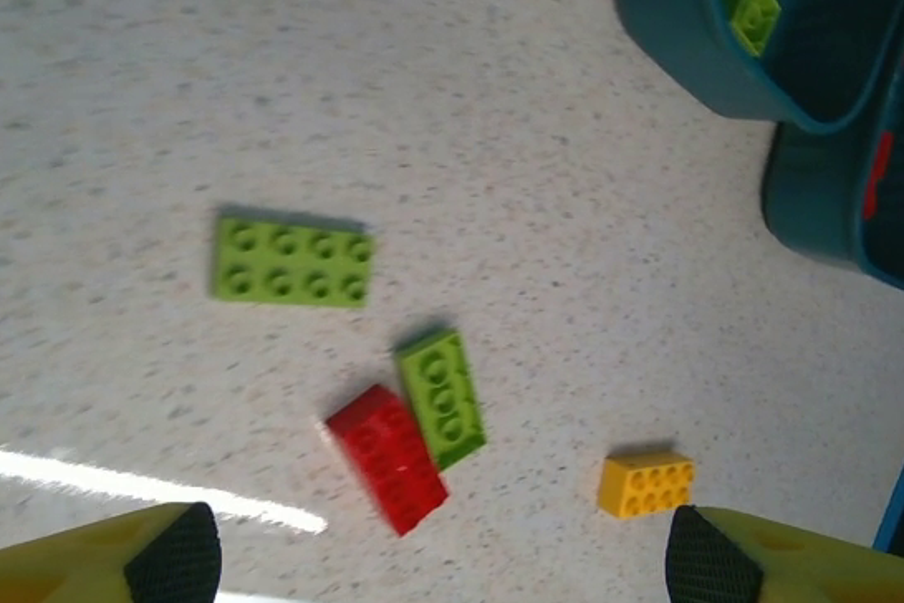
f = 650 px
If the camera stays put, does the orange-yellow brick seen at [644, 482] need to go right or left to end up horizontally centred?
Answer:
left
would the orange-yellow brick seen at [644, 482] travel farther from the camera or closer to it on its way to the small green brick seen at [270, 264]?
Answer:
closer
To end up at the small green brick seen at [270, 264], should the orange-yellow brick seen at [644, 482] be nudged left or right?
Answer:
left
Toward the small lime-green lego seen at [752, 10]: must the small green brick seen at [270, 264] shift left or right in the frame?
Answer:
right
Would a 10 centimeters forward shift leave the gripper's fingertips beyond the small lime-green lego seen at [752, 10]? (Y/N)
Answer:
N
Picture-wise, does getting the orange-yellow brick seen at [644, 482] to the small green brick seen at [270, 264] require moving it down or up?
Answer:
up
